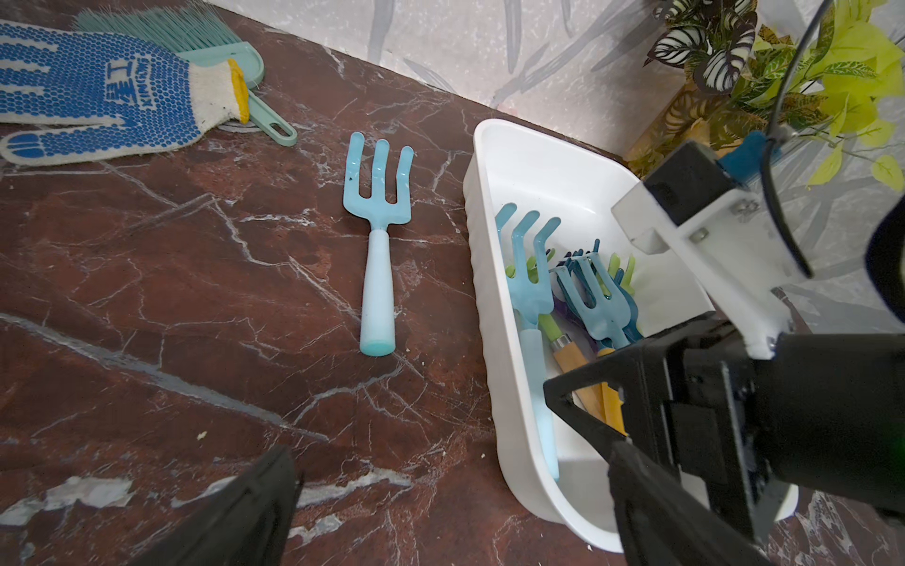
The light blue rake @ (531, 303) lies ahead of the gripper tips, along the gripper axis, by 0.176 metres.
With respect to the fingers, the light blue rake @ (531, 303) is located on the right.
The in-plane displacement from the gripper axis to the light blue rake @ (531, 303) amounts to 0.070 metres right and 0.052 metres down.
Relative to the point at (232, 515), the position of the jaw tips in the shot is higher.
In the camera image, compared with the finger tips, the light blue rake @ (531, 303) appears higher.
